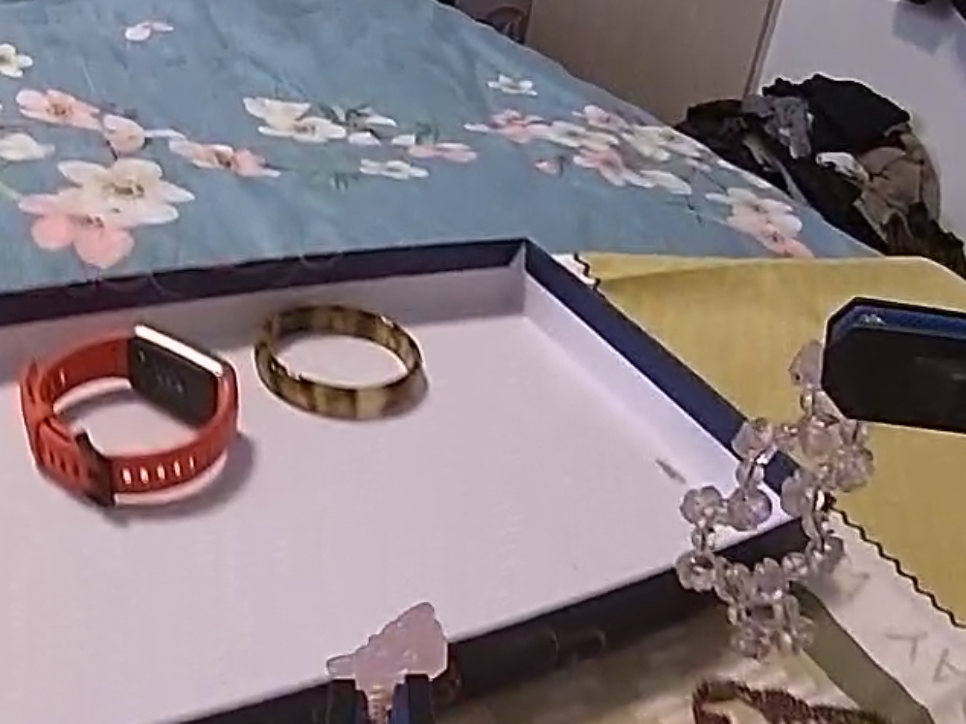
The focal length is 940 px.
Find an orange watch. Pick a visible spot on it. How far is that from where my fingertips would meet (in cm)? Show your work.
Where the fingertips would meet: pixel (369, 712), depth ≈ 13.1 cm
Orange watch: pixel (162, 369), depth ≈ 30.4 cm
Forward = object depth - fingertip depth = 30.4 - 13.1 = 17.3 cm
Right of the fingertips ≈ -6.9 cm
Down from the fingertips ≈ -6.7 cm
Distance = √(forward² + right² + down²) = √(17.3² + (-6.9)² + (-6.7)²) = 19.8 cm
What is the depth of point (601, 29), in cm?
233.2
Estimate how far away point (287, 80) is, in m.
0.985
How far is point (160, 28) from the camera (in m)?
1.081
